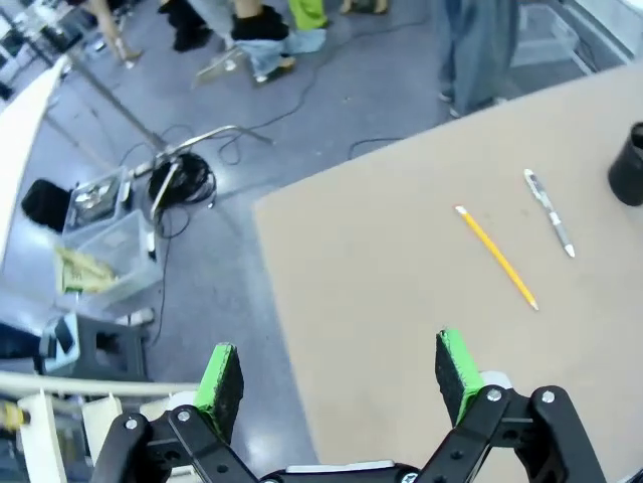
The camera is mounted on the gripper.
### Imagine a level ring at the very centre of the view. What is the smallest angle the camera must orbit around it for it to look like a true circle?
about 29°

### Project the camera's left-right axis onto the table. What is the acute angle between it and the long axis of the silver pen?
about 76°

